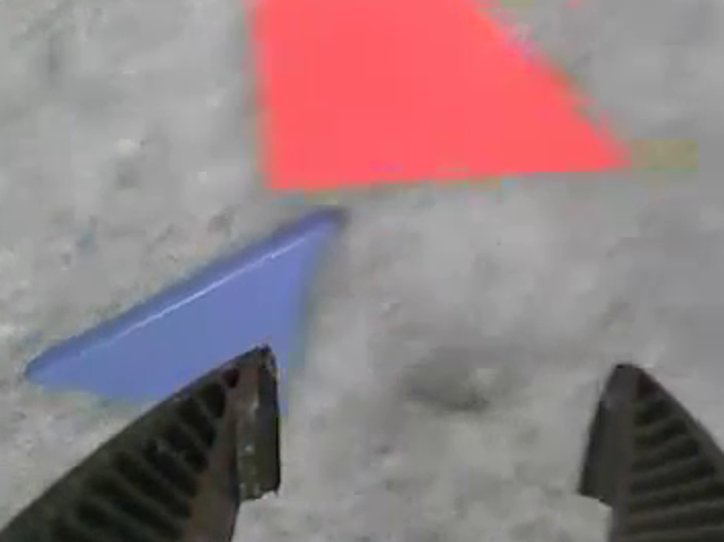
**Give the 3D distance separating the small blue triangle at (195, 318) and the large red triangle at (377, 33). Reply in plain English.**
Straight-line distance, the small blue triangle at (195, 318) to the large red triangle at (377, 33): 6.5 centimetres.

**Checking: how far is the small blue triangle at (195, 318) from my camera right now? Use a full sentence.**
The camera sees the small blue triangle at (195, 318) at a depth of 18.2 centimetres.

**Determine whether the point at (105, 166) is located at a distance greater than 30 centimetres from the camera.**
No.

**How far does the large red triangle at (377, 33) lie from the point of view of this shot? Use a full sentence.**
The large red triangle at (377, 33) lies at roughly 16.6 centimetres from the camera.

**What's the z-distance of the point at (379, 395) from the camera? Use a full sentence.**
The distance between the camera and the point at (379, 395) comes out to 20.1 centimetres.

